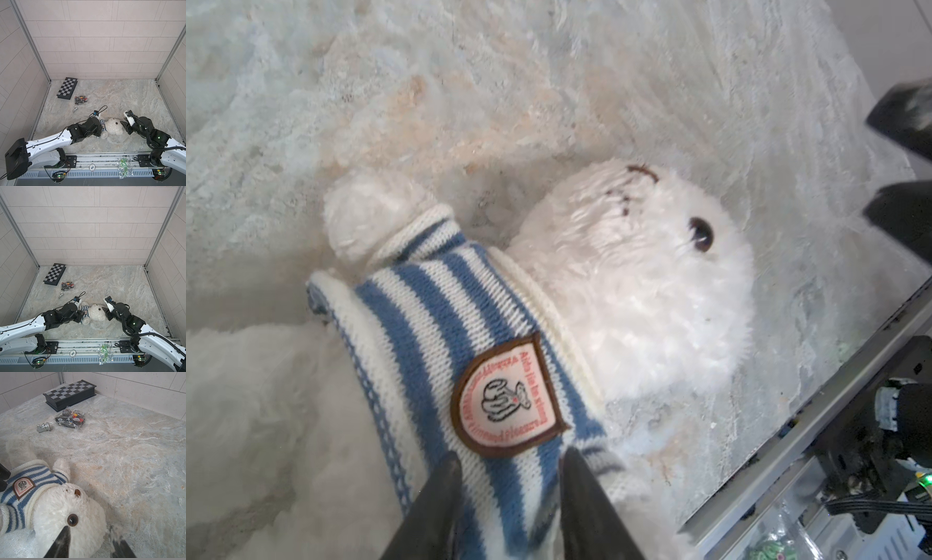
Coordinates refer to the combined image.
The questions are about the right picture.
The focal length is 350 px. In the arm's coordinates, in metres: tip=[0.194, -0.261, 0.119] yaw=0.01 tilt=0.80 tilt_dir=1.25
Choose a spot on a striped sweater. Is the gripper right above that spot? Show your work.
Striped sweater: at (427, 323)
Spot straight below the gripper: (490, 456)
Offset right in the image ≈ -0.021 m
Offset up in the image ≈ 0.038 m
Image right, in the arm's axes = (cos(yaw), sin(yaw)) = (cos(0.01), sin(0.01)) = (1.000, 0.010)
Image up, in the arm's axes = (-sin(yaw), cos(yaw)) = (-0.010, 1.000)
Move = offset right × image right + offset up × image up = -0.021 × (1.000, 0.010) + 0.038 × (-0.010, 1.000) = (-0.021, 0.038) m
Goal = tip + move = (0.194, -0.261) + (-0.021, 0.038) = (0.173, -0.223) m
Length of the move = √((-0.021)² + 0.038²) = 0.043 m
Lined up (within 0.02 m)? 0.043 ≥ 0.02, so no
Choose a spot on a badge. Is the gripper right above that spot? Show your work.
Badge: at (507, 402)
Spot straight below the gripper: (490, 456)
Offset right in the image ≈ 0.005 m
Offset up in the image ≈ 0.014 m
Image right, in the arm's axes = (cos(yaw), sin(yaw)) = (cos(0.01), sin(0.01)) = (1.000, 0.010)
Image up, in the arm's axes = (-sin(yaw), cos(yaw)) = (-0.010, 1.000)
Move = offset right × image right + offset up × image up = 0.005 × (1.000, 0.010) + 0.014 × (-0.010, 1.000) = (0.005, 0.014) m
Goal = tip + move = (0.194, -0.261) + (0.005, 0.014) = (0.199, -0.247) m
Length of the move = √(0.005² + 0.014²) = 0.015 m
Lined up (within 0.02 m)? 0.015 < 0.02, so yes
